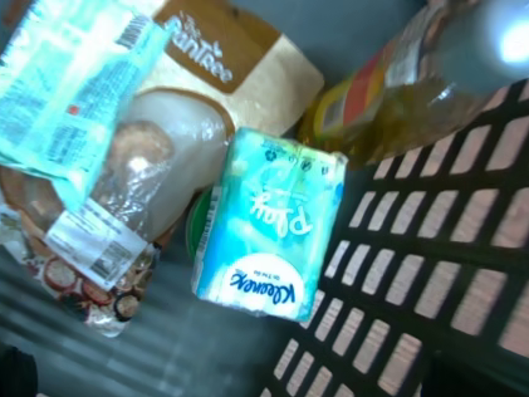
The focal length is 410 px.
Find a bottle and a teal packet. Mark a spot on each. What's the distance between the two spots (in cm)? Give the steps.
Bottle: pixel (471, 45), depth ≈ 13.2 cm
Teal packet: pixel (37, 121), depth ≈ 21.1 cm
Gap across the image ≈ 17.8 cm
Depth gap = 21.1 - 13.2 = 7.9 cm
Distance = sqrt(gap across the image^2 + depth gap^2) = sqrt(17.8^2 + 7.9^2) = 19.5 cm
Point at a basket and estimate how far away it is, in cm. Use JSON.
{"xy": [475, 270], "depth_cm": 16.2}
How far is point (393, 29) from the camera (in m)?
0.292
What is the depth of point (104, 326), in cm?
25.6
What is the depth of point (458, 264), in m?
0.172
